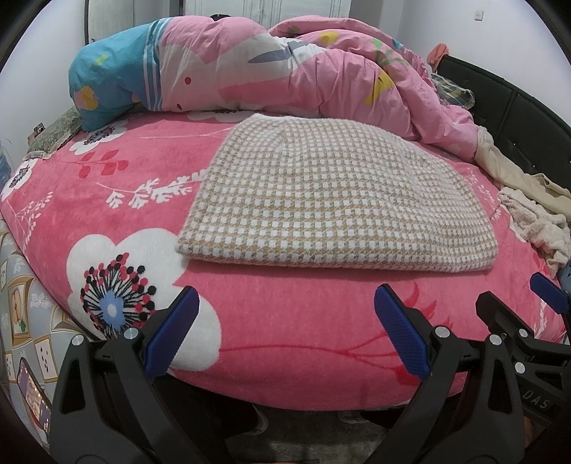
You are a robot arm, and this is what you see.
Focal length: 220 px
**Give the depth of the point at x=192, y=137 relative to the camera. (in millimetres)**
419 mm

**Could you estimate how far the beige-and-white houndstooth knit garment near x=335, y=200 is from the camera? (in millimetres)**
256 mm

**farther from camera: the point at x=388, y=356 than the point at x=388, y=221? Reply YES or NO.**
NO

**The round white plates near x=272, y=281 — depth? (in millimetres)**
I can't find the round white plates in this picture.

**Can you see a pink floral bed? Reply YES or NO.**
YES

